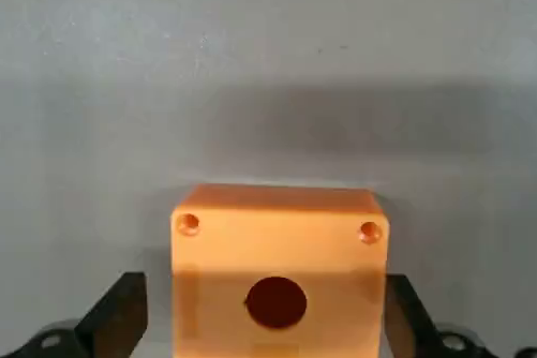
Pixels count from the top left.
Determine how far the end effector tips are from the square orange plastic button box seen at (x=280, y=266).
About 12 mm.

